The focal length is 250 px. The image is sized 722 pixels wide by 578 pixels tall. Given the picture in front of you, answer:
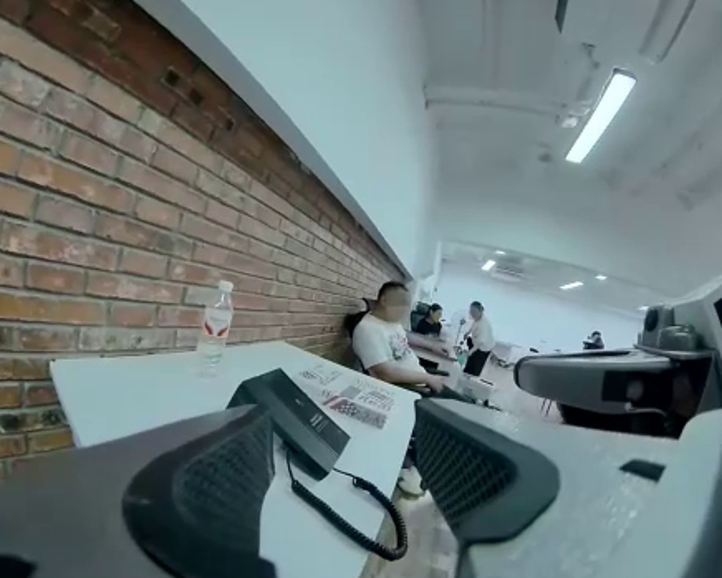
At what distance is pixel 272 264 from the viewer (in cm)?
87.5

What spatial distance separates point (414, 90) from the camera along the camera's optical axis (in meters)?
1.527

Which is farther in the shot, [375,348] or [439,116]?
[439,116]

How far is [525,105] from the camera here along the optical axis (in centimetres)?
155.1

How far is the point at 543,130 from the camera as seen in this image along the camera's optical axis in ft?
6.464

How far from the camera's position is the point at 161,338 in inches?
20.51

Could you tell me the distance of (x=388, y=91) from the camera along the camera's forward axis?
1112 mm

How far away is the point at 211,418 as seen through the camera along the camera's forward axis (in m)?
0.077

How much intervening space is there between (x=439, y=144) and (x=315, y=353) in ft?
9.646

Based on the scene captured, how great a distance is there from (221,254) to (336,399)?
1.661 feet

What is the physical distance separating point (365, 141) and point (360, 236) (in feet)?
2.144

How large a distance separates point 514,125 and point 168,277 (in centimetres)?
305.4

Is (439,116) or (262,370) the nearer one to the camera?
(262,370)

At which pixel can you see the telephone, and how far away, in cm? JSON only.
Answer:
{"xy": [297, 421], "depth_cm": 36.7}

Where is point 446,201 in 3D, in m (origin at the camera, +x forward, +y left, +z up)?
(3.345, -1.206, 1.229)

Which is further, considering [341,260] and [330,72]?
[341,260]

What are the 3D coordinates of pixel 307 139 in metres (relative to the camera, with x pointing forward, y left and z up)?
(0.667, 0.156, 0.443)

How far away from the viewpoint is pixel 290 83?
1.721 feet
